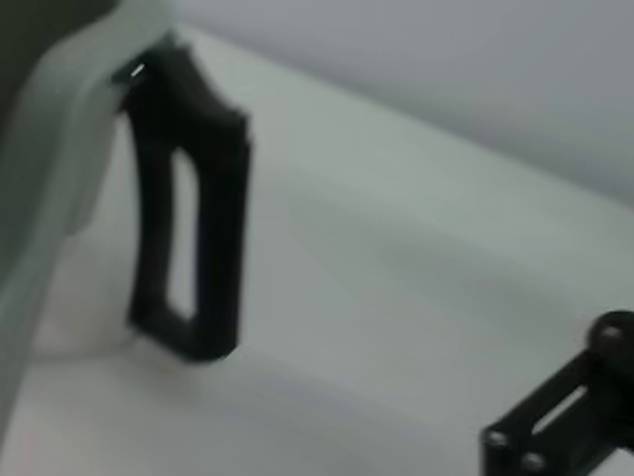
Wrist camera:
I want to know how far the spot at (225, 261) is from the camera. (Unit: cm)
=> It's 45.7 cm away.
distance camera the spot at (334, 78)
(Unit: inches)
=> Roughly 34.3 in from the viewpoint.
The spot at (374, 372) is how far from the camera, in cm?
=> 54.5 cm or so.
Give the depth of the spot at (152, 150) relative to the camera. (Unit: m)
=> The spot at (152, 150) sits about 0.458 m away.
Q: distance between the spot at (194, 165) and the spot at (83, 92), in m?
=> Roughly 0.249 m in a straight line.
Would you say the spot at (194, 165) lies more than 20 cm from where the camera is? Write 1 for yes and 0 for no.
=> 1
